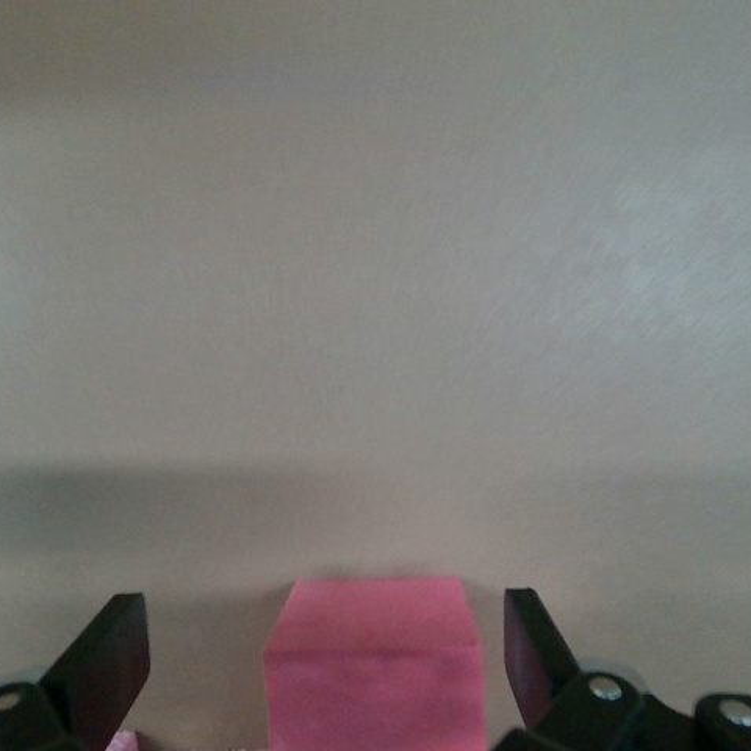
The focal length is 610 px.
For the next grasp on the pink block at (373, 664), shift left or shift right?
right
